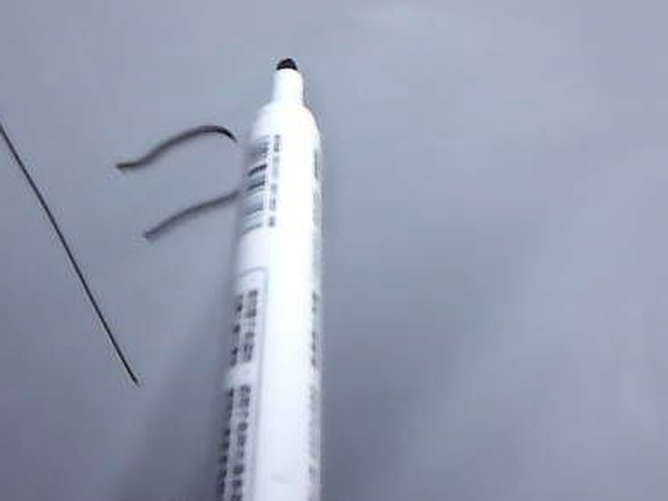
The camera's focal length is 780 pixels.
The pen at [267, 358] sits 11 cm from the camera.
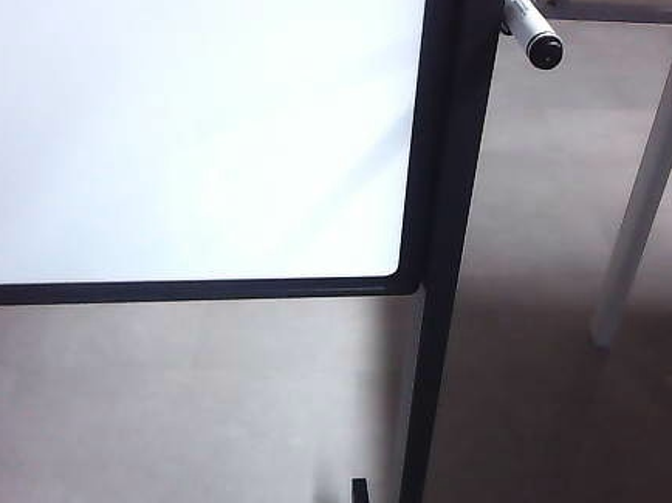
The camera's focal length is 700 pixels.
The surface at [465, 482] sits 119 cm from the camera.
